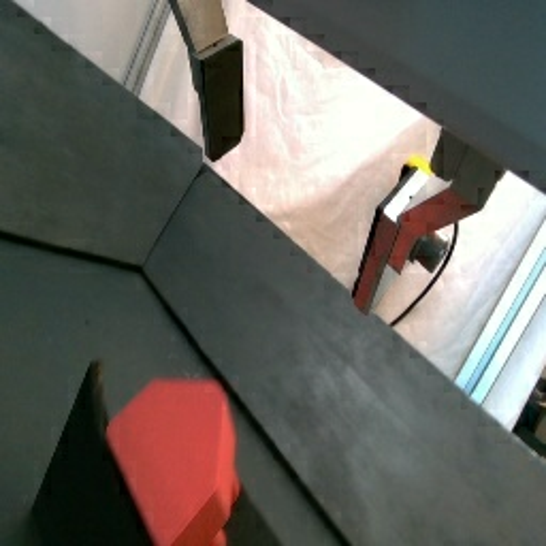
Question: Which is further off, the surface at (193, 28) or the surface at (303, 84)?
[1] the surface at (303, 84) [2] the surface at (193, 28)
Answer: 1

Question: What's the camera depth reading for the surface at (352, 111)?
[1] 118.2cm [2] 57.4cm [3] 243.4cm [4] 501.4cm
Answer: 2

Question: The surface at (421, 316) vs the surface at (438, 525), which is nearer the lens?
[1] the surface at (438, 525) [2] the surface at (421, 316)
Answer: 1

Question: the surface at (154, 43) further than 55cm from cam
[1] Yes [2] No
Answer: 1

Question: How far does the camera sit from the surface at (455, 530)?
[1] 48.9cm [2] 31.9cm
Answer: 2

